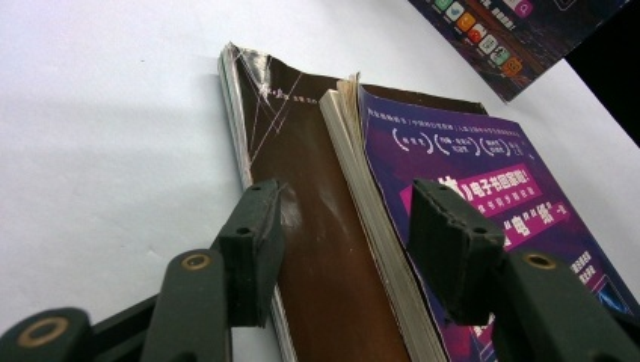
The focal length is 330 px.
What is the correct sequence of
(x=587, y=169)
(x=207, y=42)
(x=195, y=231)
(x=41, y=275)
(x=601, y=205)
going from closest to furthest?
(x=41, y=275)
(x=195, y=231)
(x=207, y=42)
(x=601, y=205)
(x=587, y=169)

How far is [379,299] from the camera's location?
12.2cm

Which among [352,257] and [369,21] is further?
[369,21]

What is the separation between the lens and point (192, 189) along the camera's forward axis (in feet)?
0.384

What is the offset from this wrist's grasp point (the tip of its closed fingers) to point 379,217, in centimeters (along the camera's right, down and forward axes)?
(1.4, 0.7, 1.8)

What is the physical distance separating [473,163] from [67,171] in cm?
18.9

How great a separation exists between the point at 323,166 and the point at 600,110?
49.8 cm

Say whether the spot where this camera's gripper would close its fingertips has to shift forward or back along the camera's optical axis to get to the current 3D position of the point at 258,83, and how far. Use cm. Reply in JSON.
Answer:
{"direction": "forward", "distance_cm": 2.9}

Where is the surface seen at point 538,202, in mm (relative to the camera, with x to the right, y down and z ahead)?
(138, 14, 206)

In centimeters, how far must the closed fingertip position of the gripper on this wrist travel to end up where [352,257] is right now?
2.6

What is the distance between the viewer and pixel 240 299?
0.070 meters

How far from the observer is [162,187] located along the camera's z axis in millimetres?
112

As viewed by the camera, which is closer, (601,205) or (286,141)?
(286,141)

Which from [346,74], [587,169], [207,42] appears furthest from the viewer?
[587,169]

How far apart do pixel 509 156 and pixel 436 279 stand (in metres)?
0.172

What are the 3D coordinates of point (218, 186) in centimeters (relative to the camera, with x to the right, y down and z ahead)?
(-3.8, 0.2, 12.2)

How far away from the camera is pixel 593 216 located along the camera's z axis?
0.265m

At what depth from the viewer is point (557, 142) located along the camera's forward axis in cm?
31.1

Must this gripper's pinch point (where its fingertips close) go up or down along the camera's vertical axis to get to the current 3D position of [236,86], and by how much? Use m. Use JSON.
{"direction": "up", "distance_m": 0.045}

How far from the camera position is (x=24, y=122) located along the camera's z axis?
10.2 cm

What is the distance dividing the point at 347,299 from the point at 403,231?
35 millimetres

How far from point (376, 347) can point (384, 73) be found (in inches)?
6.81

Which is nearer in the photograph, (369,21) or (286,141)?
(286,141)

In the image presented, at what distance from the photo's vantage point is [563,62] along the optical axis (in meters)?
0.499

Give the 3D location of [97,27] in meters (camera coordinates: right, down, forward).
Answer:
(-0.091, -0.063, 0.133)

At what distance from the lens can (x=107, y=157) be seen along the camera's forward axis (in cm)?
10.9

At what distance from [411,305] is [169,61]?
0.140 m
